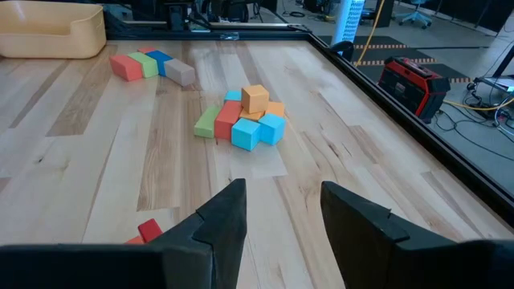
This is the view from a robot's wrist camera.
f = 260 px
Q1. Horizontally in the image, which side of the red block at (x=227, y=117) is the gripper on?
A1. right

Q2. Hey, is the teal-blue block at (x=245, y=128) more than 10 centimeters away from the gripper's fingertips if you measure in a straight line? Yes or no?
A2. yes

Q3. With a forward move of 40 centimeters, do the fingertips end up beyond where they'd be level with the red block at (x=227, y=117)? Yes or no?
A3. yes

